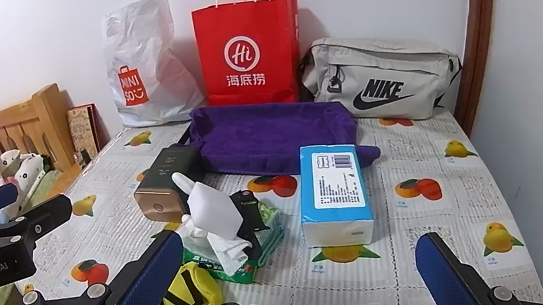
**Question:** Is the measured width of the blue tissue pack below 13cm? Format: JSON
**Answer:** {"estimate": true}

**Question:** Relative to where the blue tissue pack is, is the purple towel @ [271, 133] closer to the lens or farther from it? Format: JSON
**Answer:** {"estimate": "farther"}

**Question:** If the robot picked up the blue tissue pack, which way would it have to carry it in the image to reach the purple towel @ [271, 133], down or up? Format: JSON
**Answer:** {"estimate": "up"}

